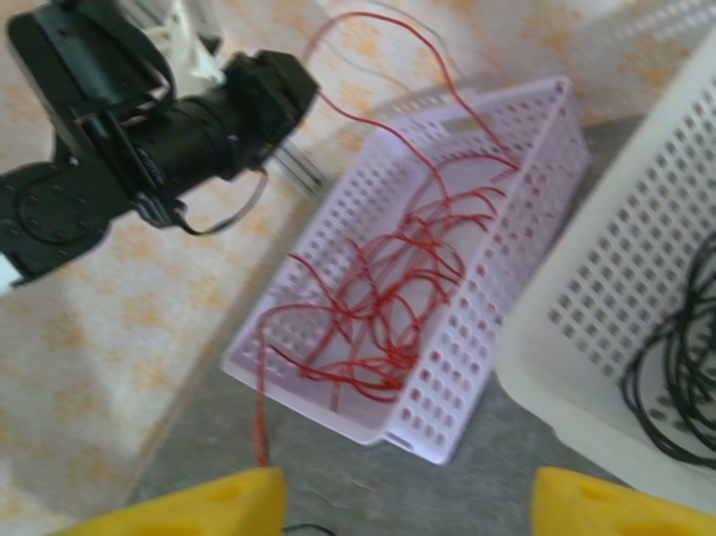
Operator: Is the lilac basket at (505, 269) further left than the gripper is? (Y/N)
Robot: N.
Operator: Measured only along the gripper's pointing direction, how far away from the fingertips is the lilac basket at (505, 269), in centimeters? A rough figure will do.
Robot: 29 centimetres.
